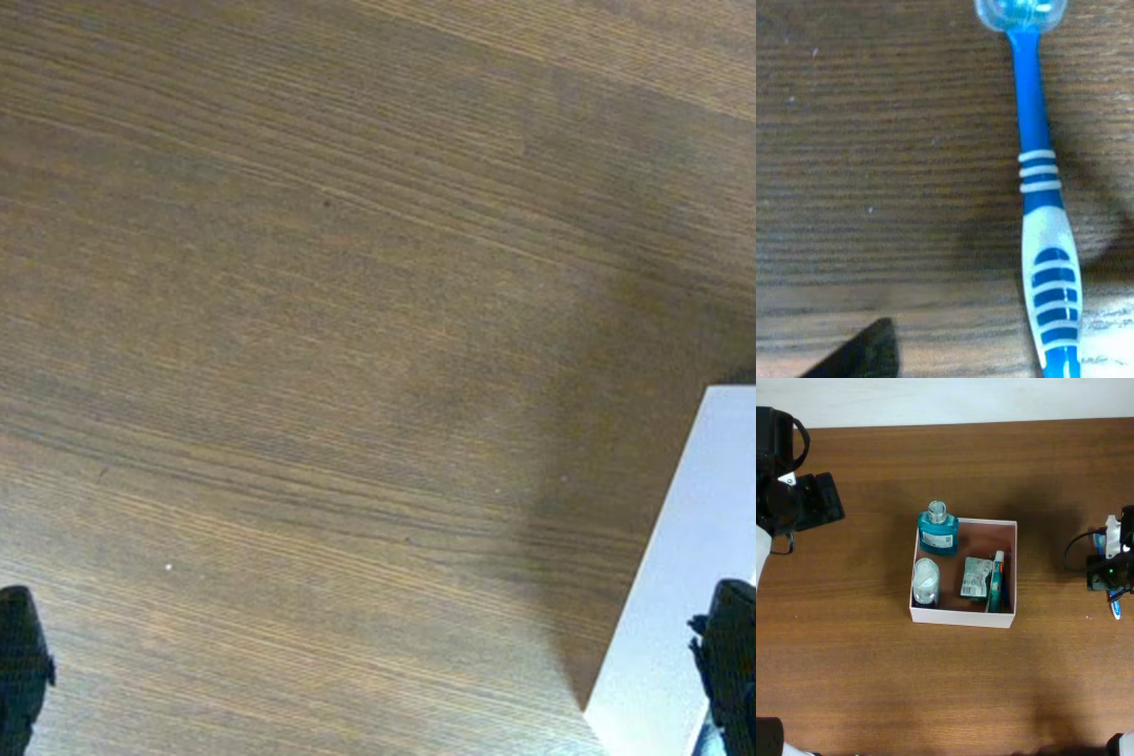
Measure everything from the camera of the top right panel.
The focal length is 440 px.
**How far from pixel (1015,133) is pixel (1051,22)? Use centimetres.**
About 2.7 centimetres

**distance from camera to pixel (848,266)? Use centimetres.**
About 11.5 centimetres

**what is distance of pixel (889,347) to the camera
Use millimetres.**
About 96 millimetres

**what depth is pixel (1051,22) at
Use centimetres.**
About 9.3 centimetres

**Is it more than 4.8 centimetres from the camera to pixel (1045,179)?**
Yes

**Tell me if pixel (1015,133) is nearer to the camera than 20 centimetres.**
Yes

